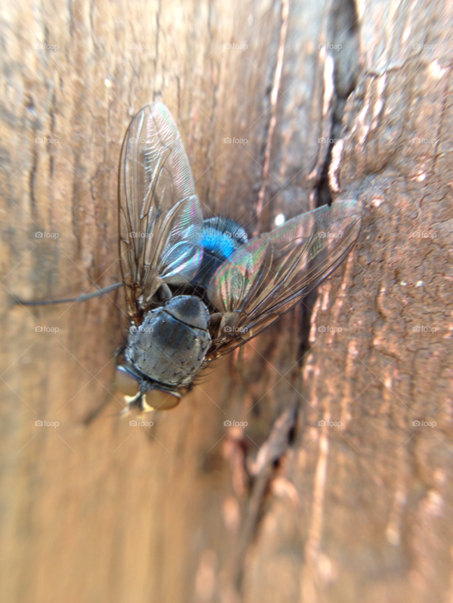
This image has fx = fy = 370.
- estimated depth of the fly (cm): 1.6
